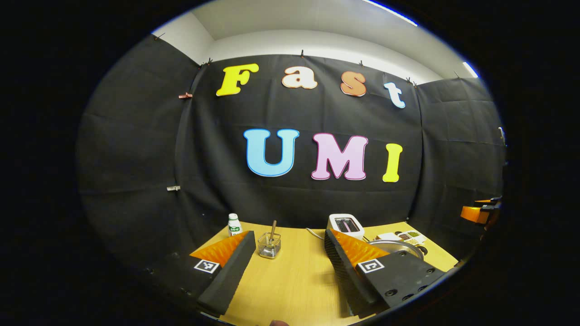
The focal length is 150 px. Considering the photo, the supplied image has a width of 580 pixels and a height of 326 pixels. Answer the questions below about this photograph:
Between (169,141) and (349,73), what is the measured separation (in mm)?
1368

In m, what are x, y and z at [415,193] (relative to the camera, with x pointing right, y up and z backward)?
(1.013, -0.258, -0.874)

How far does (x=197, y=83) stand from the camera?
2.525 ft

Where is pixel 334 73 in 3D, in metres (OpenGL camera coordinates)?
(0.289, 0.746, -0.806)

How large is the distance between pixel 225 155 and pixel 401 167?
1209 millimetres

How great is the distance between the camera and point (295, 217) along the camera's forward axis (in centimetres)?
90.6

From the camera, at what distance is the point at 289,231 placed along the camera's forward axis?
0.77 metres

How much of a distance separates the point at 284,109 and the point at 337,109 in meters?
0.34

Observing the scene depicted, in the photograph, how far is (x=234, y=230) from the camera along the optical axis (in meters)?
0.51

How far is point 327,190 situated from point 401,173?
23.20 inches

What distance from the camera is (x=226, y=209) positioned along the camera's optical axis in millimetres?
873

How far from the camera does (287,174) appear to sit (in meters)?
0.87

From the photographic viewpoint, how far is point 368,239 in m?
0.59

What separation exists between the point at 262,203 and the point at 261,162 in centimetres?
29.0

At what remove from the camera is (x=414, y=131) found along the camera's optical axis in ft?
2.69

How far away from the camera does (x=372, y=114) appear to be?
0.83m

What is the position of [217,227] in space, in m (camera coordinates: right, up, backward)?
(-0.532, -0.492, -0.846)

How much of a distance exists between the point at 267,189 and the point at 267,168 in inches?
5.70
